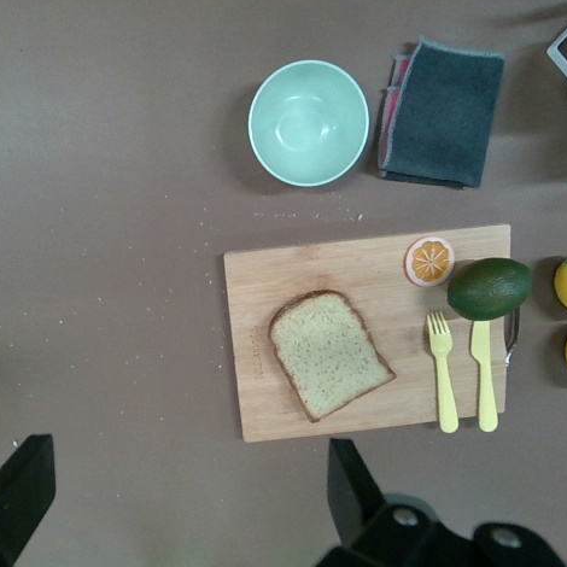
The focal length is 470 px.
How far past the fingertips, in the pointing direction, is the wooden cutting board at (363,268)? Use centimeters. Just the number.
37.4

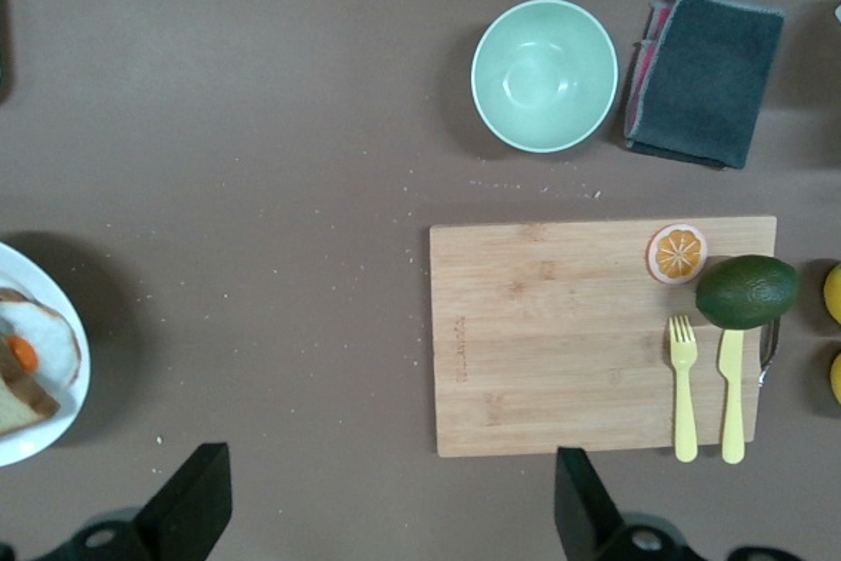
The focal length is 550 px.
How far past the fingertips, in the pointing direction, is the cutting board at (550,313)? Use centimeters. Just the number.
36.4

